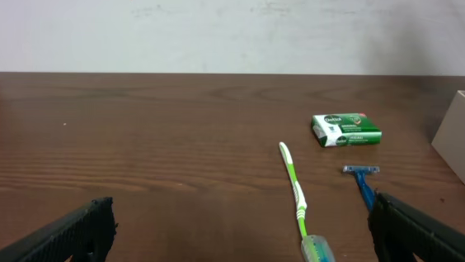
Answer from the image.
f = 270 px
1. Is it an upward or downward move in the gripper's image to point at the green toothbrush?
down
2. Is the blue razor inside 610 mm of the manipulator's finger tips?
yes
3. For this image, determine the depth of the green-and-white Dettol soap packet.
385 mm
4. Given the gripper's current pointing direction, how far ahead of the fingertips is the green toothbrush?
99 mm
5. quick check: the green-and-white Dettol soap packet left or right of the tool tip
right
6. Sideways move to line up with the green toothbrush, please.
right 75 mm
